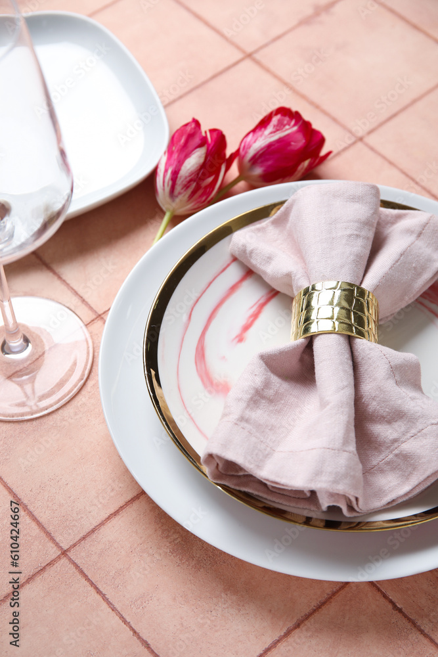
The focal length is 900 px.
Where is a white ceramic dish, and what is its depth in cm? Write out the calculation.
Pixel: (98, 106)
Edges: (65, 13), (128, 188)
Span in the image = sqrt((128 - 65)^2 + (188 - 13)^2) = 186 px
Actual span ≈ 13.4 cm
Depth = focal length * actual span / span in the image = 900 * 13.4 / 186 = 64.8 cm
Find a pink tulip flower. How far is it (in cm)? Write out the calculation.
Pixel: (190, 171)
Edges: (153, 242), (209, 130)
Span in the image = sqrt((209 - 153)^2 + (242 - 130)^2) = 125 px
Actual span ≈ 8.1 cm
Depth = focal length * actual span / span in the image = 900 * 8.1 / 125 = 58.3 cm
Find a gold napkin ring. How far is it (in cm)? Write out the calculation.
Pixel: (335, 311)
Edges: (292, 309), (378, 312)
Span in the image = sqrt((378 - 292)^2 + (312 - 309)^2) = 86 px
Actual span ≈ 4.7 cm
Depth = focal length * actual span / span in the image = 900 * 4.7 / 86 = 49.2 cm
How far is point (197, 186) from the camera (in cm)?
58.9
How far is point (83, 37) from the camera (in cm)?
68.2
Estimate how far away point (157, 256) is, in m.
0.549
